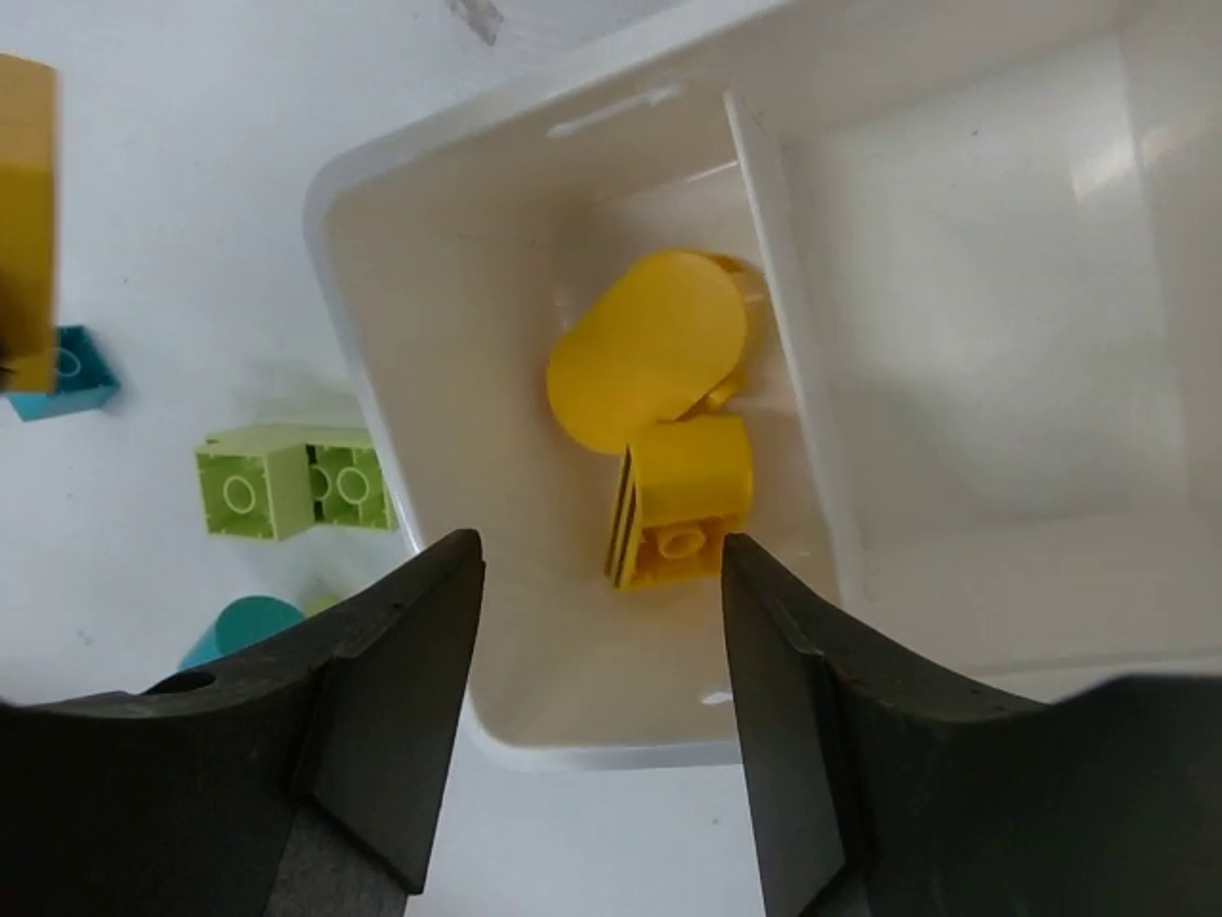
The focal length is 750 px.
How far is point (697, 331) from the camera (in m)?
0.193
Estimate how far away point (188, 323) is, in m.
0.293
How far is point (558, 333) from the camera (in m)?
0.237
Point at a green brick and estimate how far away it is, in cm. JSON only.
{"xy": [252, 469], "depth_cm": 25.0}
